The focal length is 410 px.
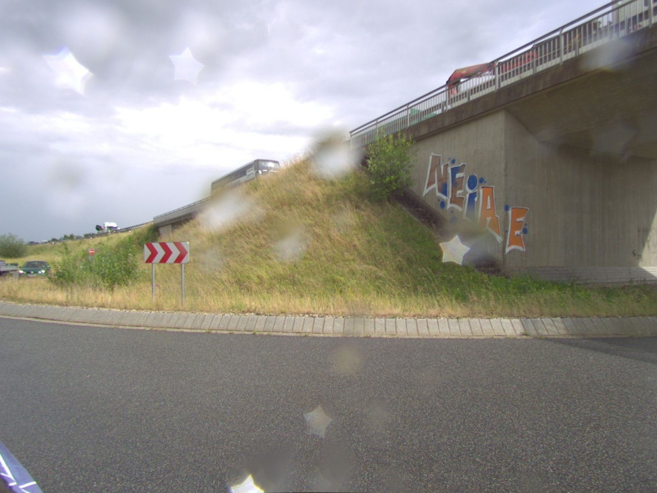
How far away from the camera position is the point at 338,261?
1232 centimetres

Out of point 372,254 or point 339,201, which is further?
point 339,201

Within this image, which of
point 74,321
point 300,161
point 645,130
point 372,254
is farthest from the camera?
point 300,161

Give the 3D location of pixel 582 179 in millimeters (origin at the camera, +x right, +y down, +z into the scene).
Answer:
(9431, -2423, 15446)

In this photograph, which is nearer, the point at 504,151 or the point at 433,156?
the point at 504,151

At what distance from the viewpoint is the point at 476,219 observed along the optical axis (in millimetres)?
14337

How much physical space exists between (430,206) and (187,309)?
10887mm

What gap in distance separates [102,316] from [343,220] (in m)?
8.17

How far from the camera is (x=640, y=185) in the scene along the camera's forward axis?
17.3 m

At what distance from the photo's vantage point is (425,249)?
1282 cm

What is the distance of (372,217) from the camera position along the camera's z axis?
46.5 feet

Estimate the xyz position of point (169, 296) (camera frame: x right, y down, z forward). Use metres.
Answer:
(-4.60, 1.40, 11.76)

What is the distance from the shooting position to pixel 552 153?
14.6m

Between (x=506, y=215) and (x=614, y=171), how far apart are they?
6.60m

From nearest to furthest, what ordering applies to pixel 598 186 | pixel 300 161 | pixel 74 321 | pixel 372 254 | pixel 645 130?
pixel 74 321 → pixel 372 254 → pixel 645 130 → pixel 598 186 → pixel 300 161

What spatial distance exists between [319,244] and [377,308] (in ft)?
17.4

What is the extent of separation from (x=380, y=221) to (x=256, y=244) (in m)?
4.32

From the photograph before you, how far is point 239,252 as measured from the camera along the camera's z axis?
1383 cm

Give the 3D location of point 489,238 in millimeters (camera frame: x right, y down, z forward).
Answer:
(5416, -260, 13903)

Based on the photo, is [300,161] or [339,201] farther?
[300,161]

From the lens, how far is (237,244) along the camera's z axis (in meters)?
14.3

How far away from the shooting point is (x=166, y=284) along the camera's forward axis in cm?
1314

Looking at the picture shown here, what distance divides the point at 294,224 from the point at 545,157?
355 inches
